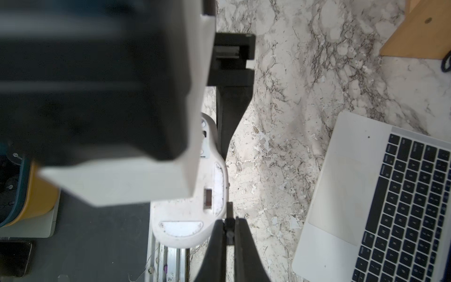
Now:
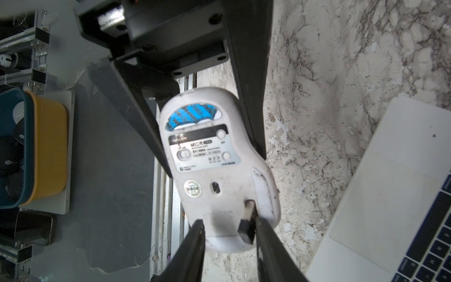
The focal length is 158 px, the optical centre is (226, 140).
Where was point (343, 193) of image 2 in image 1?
[315, 185]
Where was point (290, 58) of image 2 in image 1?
[267, 86]
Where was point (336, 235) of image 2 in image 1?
[313, 221]
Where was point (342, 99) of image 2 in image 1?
[306, 114]
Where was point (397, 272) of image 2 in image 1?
[361, 245]
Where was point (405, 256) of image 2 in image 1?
[365, 230]
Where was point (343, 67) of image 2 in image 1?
[304, 92]
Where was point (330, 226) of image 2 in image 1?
[308, 214]
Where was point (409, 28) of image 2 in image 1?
[342, 67]
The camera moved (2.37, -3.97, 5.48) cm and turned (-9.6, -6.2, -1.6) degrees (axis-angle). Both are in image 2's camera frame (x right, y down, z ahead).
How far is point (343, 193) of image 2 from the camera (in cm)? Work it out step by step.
Match in image 1: (315, 185)
Lens distortion: small
Without the rotation = (315, 185) rotated by (9.6, 6.2, 1.6) degrees = (334, 162)
Parallax in y = 162 - 193 = -31 px
Pixels from centre = 162 - 140 = 22 px
Depth = (focal length * move down - pixels from centre * move ahead) / parallax = (158 * (-3.97) - 22 * 5.48) / (-31) = (-627.26 - 120.56) / (-31) = -747.82 / (-31) = 24.1 cm
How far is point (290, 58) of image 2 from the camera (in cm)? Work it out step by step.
Match in image 1: (267, 86)
Lens distortion: small, but non-square pixels can throw off triangulation
Estimated depth ≈ 28.3 cm
